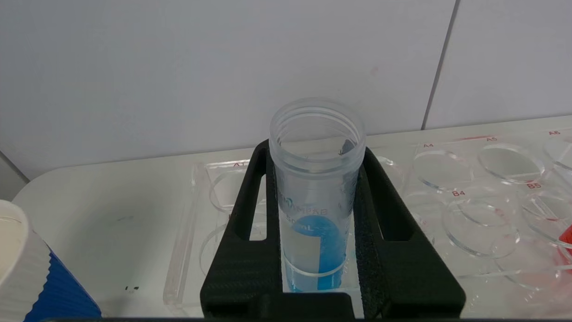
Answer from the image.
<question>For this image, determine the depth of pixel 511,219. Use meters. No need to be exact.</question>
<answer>Close to 0.24 meters.</answer>
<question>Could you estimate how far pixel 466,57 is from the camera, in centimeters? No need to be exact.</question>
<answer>Around 26 centimeters.</answer>
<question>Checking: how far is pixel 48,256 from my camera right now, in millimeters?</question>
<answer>146 millimeters or so.</answer>
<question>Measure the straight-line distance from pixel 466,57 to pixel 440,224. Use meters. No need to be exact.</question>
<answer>That's roughly 0.15 meters.</answer>
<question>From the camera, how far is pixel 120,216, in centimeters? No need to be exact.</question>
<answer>Its depth is about 27 centimeters.</answer>
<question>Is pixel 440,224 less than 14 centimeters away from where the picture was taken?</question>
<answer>Nope</answer>
